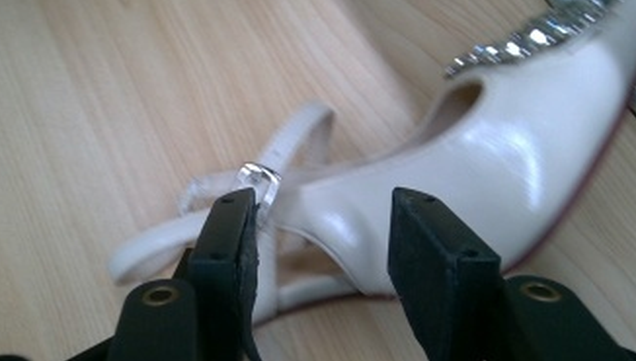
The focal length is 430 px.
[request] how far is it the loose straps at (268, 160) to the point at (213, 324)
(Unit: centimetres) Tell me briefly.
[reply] Best guess: 6.4cm.
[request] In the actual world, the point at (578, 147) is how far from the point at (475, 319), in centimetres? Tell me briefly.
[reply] Approximately 7.6cm.
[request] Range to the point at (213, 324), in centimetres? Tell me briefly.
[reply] Approximately 7.1cm.
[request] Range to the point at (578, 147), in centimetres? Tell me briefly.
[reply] 12.3cm, roughly.
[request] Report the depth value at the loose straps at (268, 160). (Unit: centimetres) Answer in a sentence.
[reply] I'd estimate 12.7cm.
